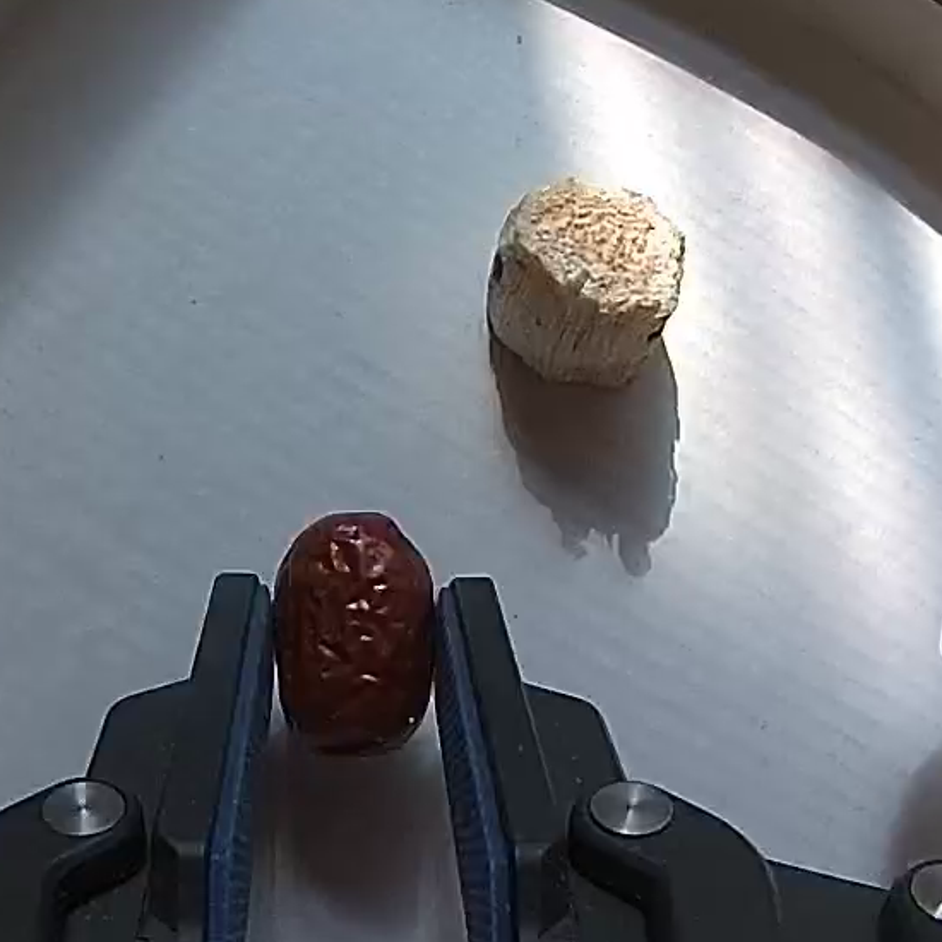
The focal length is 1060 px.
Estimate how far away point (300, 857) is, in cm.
12.8
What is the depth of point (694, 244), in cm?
16.6
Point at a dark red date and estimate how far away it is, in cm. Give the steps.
Position in the image: (355, 591)
Edge pixels: (354, 512), (354, 752)
Size in pixels = 752 - 512 = 240 px
True size: about 2.8 cm
Distance from the camera = focal length * true size / size in pixels = 1060 * 2.8 / 240 = 12.4 cm
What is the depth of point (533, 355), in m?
0.15
